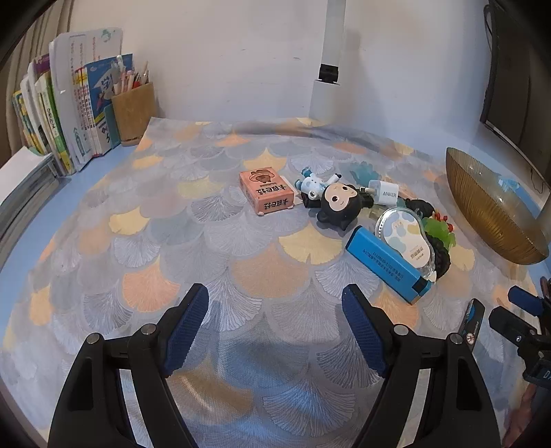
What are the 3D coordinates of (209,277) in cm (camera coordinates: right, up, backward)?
(-4.8, -3.6, -15.4)

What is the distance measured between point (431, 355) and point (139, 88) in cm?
50.5

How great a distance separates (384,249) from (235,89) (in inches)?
15.69

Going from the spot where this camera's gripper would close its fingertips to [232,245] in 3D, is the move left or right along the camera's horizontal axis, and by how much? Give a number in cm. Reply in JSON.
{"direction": "left", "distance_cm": 3.4}

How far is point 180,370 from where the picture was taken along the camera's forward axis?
102 mm

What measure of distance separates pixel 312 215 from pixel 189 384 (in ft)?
0.60

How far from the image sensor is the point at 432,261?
148mm

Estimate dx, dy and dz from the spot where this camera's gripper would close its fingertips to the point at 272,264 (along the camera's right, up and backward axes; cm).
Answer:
(0.0, 0.8, -3.7)

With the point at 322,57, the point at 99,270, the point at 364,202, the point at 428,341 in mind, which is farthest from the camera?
the point at 322,57

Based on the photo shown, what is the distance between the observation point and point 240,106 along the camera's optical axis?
0.38 m

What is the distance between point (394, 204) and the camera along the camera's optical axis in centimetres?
21.2

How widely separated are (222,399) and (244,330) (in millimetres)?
50

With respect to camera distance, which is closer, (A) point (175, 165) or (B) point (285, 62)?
(A) point (175, 165)

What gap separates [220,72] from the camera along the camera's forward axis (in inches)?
13.02

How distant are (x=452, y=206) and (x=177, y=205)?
0.40 metres

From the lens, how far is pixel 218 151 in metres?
0.30

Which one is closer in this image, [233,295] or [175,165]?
[233,295]

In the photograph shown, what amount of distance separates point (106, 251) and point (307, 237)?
197mm

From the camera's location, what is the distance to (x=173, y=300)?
0.14 meters

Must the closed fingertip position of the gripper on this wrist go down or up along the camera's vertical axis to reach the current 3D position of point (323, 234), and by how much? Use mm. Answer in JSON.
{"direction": "up", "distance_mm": 32}

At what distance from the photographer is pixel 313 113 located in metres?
0.32

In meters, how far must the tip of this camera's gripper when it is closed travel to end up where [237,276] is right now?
0.04

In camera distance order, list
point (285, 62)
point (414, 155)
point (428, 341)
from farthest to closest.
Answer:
point (414, 155)
point (285, 62)
point (428, 341)

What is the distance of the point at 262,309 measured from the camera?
0.14m

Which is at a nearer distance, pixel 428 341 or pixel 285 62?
pixel 428 341

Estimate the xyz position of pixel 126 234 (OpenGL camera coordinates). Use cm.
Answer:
(-14.7, -0.4, -17.8)

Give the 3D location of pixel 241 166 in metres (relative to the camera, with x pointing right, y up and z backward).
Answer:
(-0.042, 0.084, -0.268)
